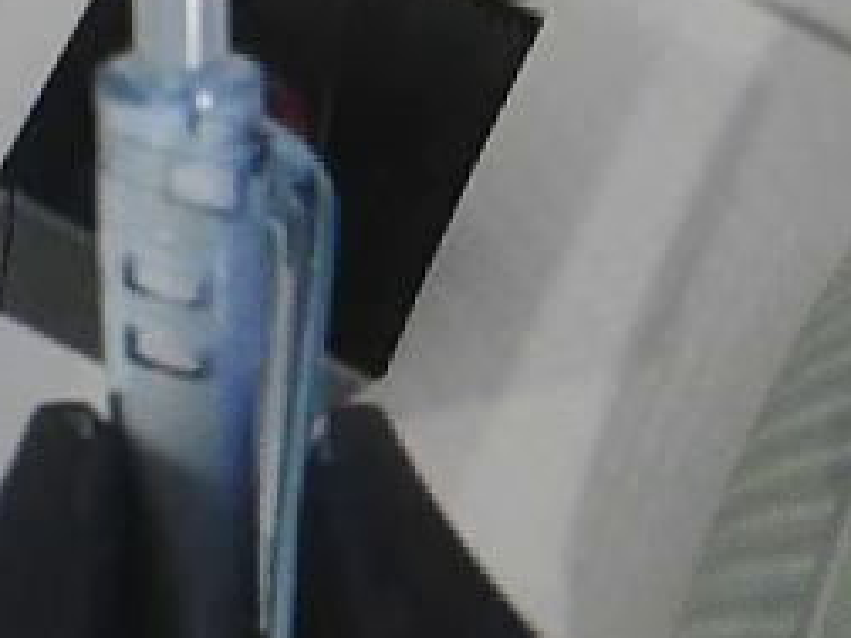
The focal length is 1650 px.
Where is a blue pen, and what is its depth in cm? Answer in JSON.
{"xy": [217, 204], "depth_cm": 10.7}
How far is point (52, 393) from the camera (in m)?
0.37
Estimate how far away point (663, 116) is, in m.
0.41
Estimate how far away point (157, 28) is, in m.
0.11
